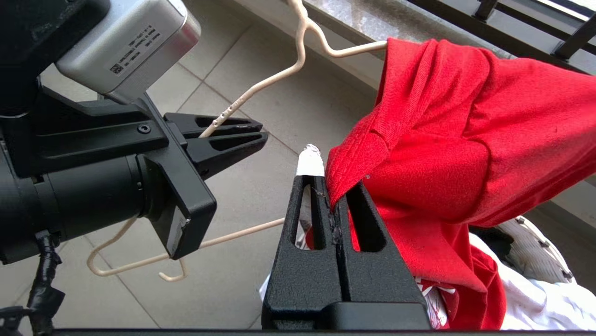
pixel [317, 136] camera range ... 86.0cm.
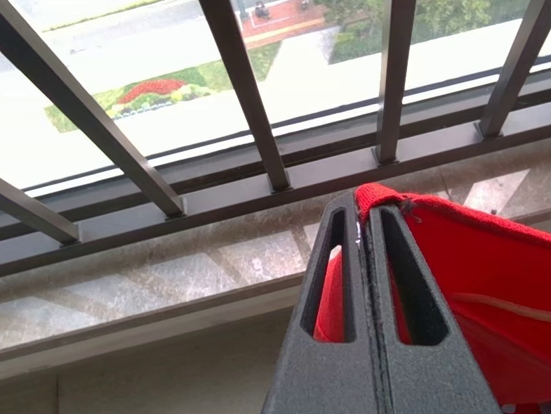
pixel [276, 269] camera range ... 57.0cm.
